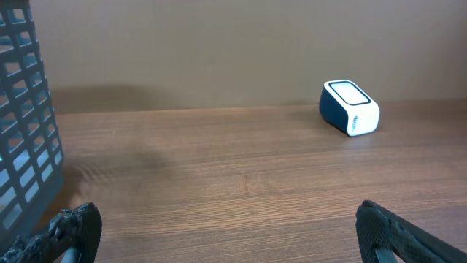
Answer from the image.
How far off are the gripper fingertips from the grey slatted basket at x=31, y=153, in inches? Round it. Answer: 12 in
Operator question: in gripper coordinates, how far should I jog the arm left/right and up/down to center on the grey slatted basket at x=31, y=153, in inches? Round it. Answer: 10 in left, then 3 in down
